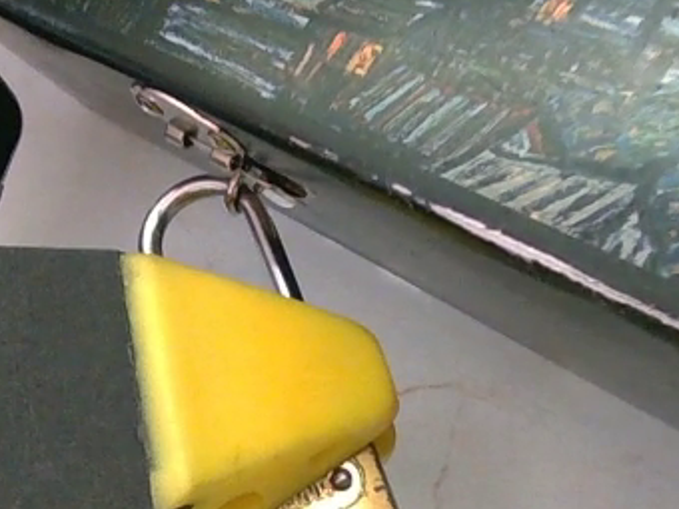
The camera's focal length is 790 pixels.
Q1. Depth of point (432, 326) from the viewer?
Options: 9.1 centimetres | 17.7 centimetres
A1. 17.7 centimetres

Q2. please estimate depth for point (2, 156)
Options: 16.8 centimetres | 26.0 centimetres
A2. 16.8 centimetres

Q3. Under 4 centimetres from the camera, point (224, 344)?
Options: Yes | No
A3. No

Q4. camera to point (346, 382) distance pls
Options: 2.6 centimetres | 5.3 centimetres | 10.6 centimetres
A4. 10.6 centimetres

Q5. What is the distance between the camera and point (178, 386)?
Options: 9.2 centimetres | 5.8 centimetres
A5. 9.2 centimetres

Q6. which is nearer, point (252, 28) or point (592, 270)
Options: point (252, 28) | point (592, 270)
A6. point (592, 270)

